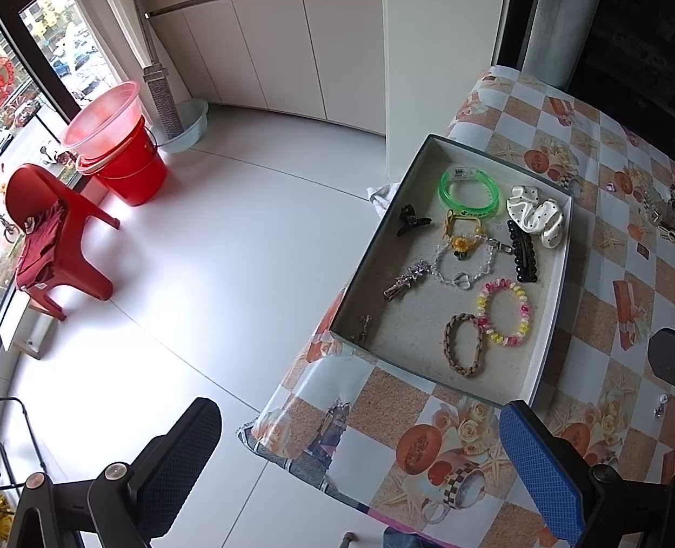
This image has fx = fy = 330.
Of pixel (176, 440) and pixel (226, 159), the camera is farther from pixel (226, 159).
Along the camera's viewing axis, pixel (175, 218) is 1202 millimetres out.
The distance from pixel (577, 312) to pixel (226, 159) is 1343 millimetres.
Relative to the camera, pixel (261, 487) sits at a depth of 761 millimetres.
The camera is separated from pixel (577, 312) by 317 millimetres.
